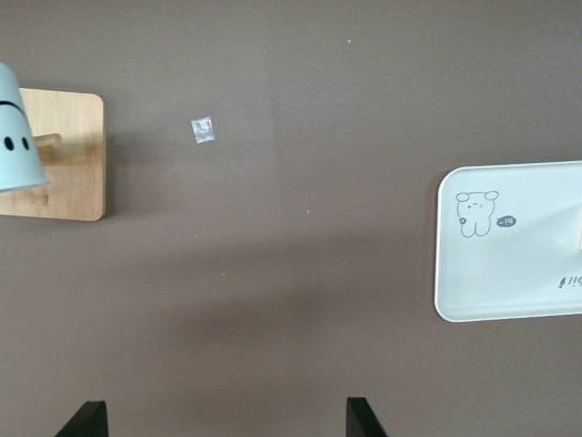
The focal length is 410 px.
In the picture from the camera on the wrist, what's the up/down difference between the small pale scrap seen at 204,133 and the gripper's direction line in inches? up: 7.4 inches
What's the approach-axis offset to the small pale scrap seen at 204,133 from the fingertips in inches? 15.0 inches
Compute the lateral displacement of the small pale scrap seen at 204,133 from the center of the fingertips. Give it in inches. left: 2.2 inches
